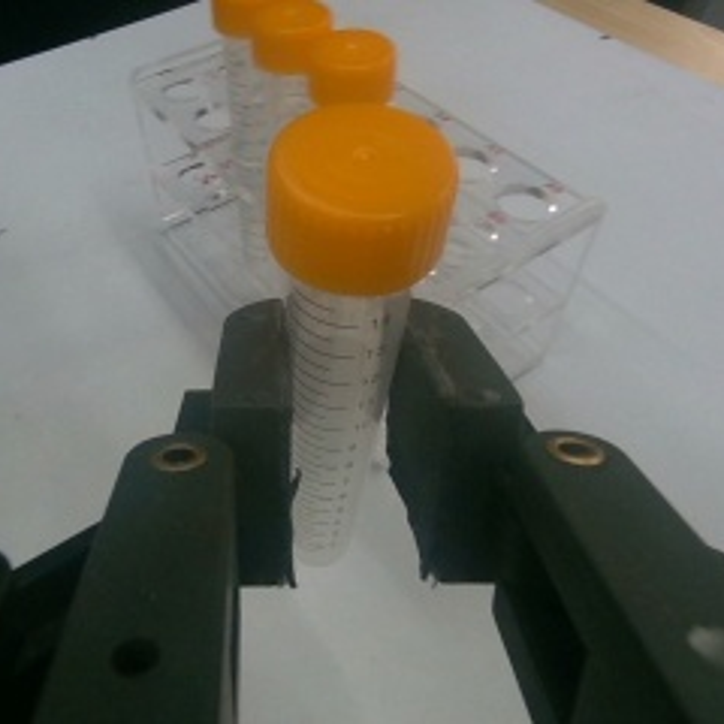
* **the orange cap seen at (360, 176) width, estimated (metres):** 0.018
* **depth at the orange cap seen at (360, 176) (metres):** 0.062
